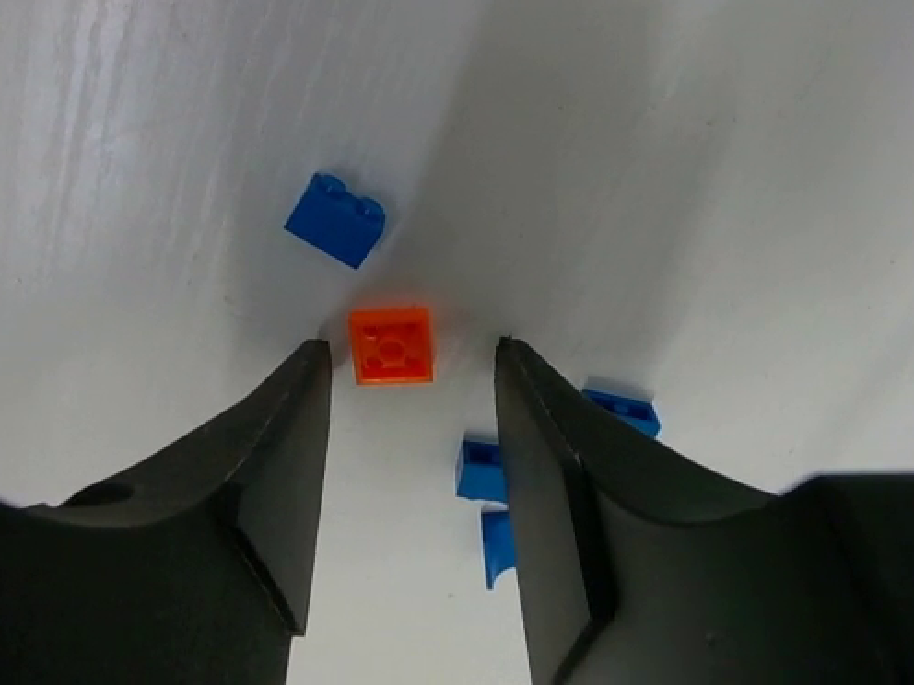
Let me know the depth of the orange brick at 391,343. Measure in m. Roughly is fine. 0.15 metres
Does the orange brick at 391,343 measure less than 0.03 metres from side to side? yep
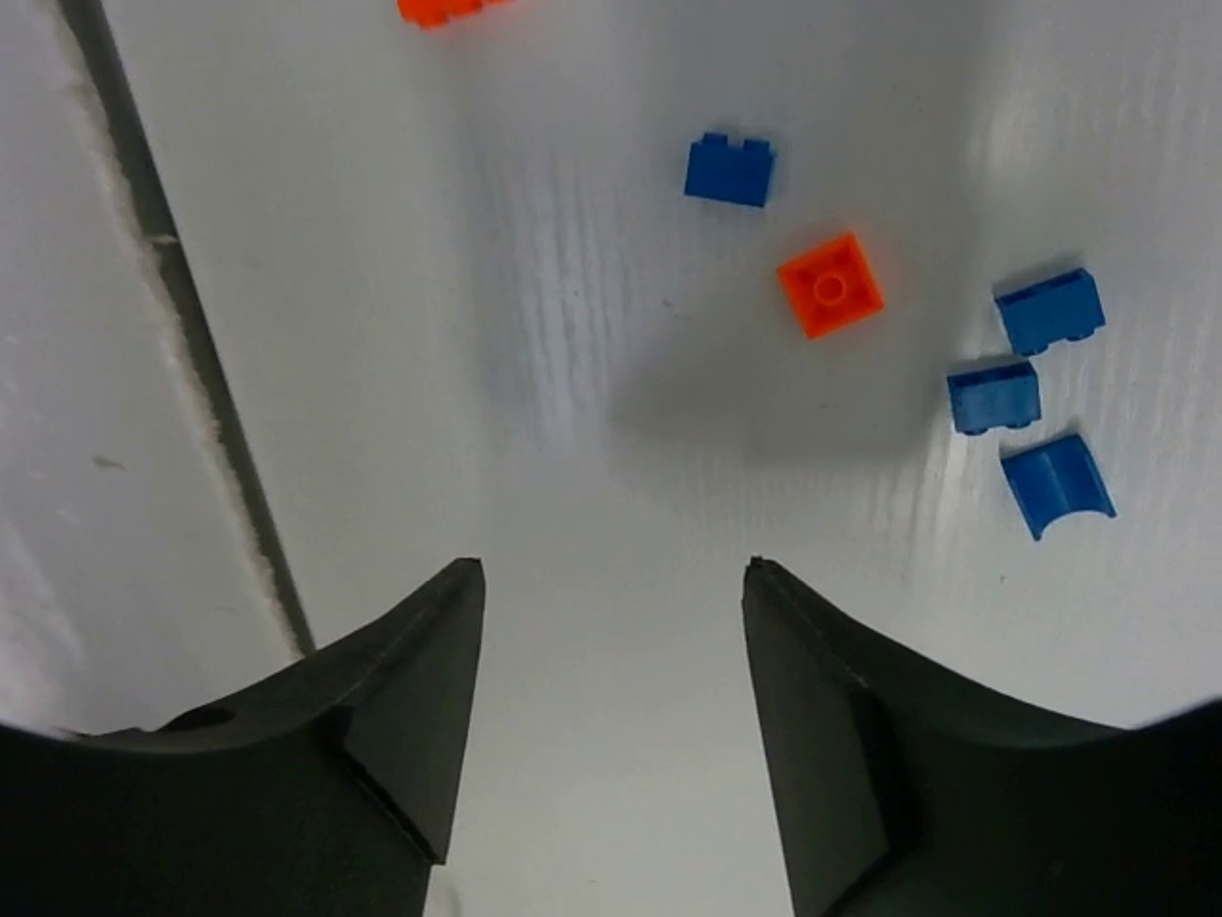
Let me know the depth of the blue brick at 730,170. Measure in m. Roughly is fine. 0.14 metres
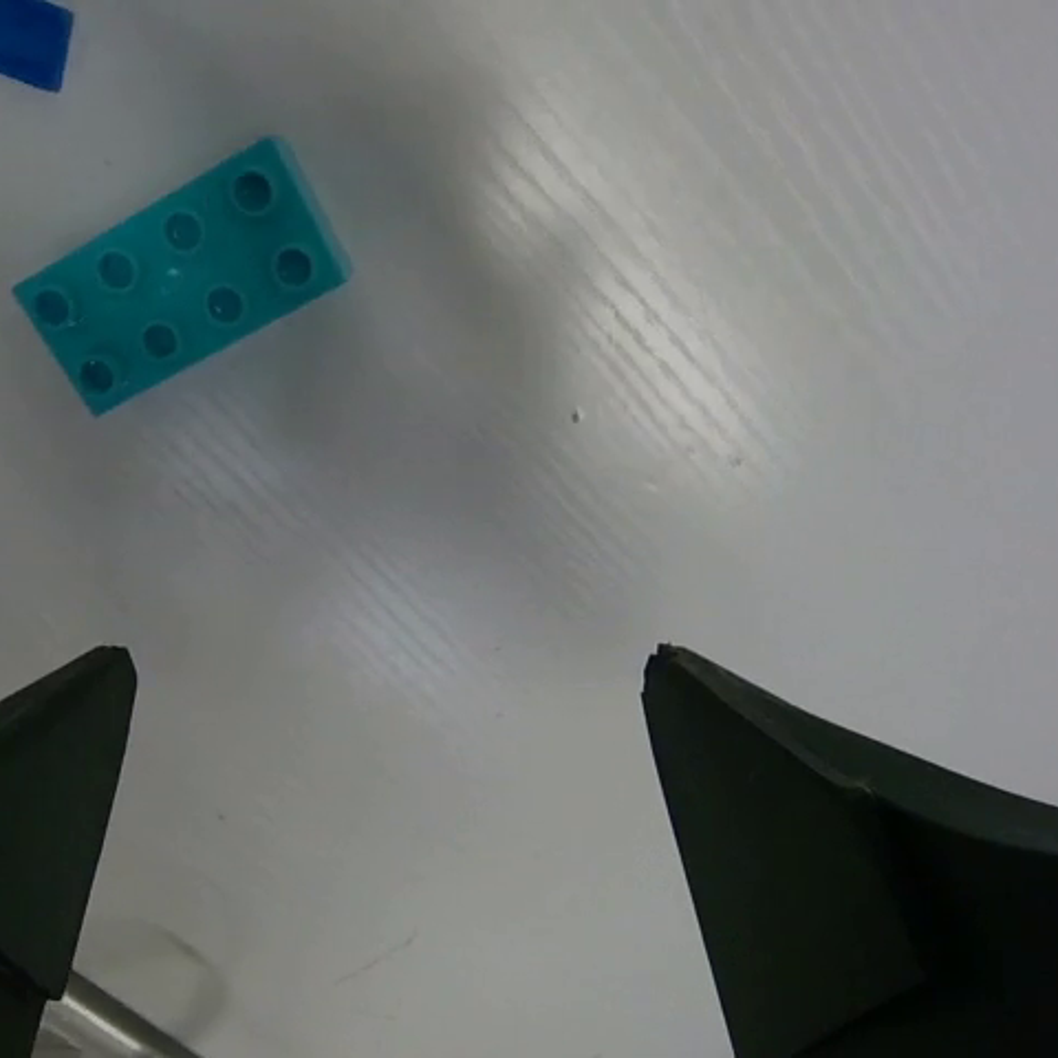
Let me know the depth of the teal brick at 184,272. Measure in m. Roughly is fine. 0.17 metres
